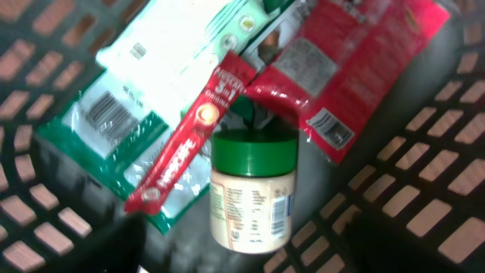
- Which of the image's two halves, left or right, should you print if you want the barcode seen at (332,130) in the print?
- Right.
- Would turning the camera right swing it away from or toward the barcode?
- Toward.
